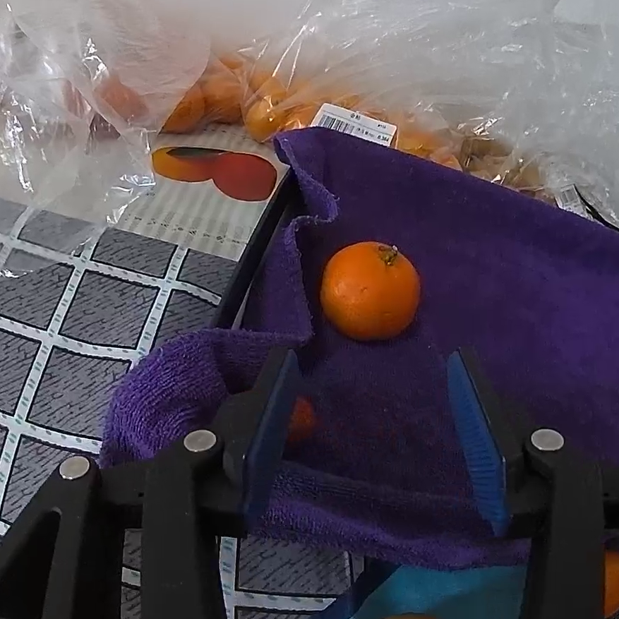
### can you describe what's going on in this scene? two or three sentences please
a black gripper with blue pads on its fingers is held open over a dark fuzzy cloth with a round fruit on it. behind it are clear plastic bags with more fruit inside, and one has a white barcode label. a checkered cloth covers the surface on the left.

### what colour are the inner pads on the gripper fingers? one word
blue

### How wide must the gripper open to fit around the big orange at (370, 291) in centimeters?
Approx. 4.1 centimeters.

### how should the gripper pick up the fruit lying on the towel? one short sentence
close the fingers gently around its sides and lift it straight up without squeezing hard.

